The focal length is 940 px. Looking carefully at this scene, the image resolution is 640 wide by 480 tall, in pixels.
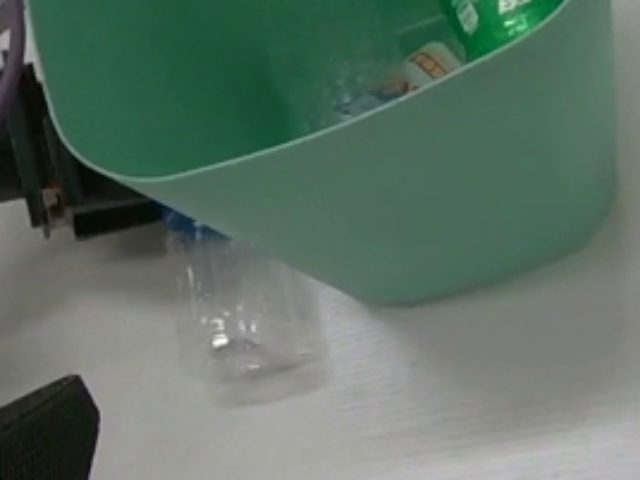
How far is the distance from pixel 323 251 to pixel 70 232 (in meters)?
0.284

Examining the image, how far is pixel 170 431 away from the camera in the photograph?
57.7 cm

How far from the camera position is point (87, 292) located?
0.626 m

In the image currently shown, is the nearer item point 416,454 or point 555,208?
point 555,208

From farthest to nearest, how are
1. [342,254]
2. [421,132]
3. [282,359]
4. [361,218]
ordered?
[282,359] → [342,254] → [361,218] → [421,132]

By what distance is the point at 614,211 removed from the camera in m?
0.518

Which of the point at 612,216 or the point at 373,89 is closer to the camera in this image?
the point at 373,89

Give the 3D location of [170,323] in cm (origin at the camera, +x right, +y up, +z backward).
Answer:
(-9.3, -5.3, -59.7)

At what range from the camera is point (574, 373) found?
1.642ft

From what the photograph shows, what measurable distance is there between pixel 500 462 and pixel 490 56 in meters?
0.284

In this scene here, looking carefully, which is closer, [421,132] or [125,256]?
[421,132]

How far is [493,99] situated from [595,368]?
0.785ft

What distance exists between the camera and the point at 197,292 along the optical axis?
59.5cm

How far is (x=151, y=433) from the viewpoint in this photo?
0.581 m

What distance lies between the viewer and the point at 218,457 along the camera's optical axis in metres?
0.562

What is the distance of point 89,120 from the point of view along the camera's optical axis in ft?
1.167

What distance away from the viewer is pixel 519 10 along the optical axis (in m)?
0.429

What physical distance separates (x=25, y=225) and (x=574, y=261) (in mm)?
371

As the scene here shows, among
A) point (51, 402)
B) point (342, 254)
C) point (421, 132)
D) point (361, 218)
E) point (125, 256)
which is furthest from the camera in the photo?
point (125, 256)

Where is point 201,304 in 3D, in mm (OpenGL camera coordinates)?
(-73, -41, -592)

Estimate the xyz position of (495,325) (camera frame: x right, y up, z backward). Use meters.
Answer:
(0.100, -0.049, -0.524)

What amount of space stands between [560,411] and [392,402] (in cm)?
9.6

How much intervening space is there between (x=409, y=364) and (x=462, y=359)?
3.1 centimetres
